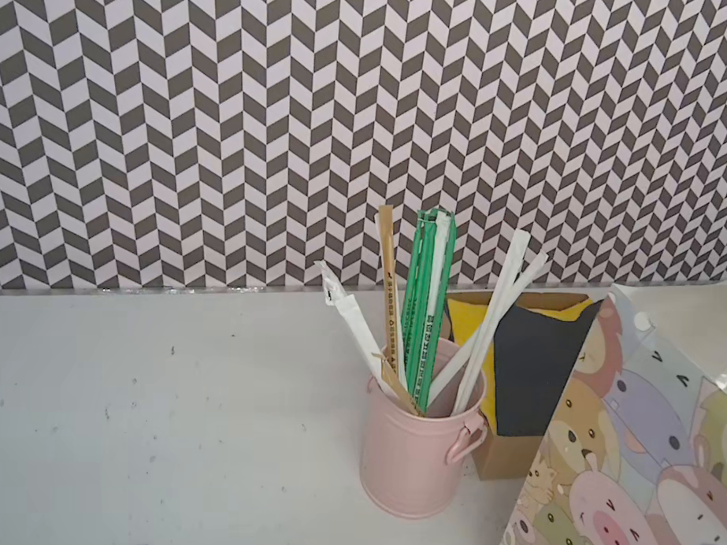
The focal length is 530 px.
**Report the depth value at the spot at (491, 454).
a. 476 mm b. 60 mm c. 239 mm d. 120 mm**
a

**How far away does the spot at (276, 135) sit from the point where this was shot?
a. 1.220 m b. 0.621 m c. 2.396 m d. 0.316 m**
b

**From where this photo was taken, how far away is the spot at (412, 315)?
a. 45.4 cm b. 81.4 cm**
a

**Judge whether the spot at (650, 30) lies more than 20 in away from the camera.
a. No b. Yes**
b

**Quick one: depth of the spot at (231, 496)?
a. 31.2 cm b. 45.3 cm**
b

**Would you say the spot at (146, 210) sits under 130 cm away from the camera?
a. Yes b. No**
a

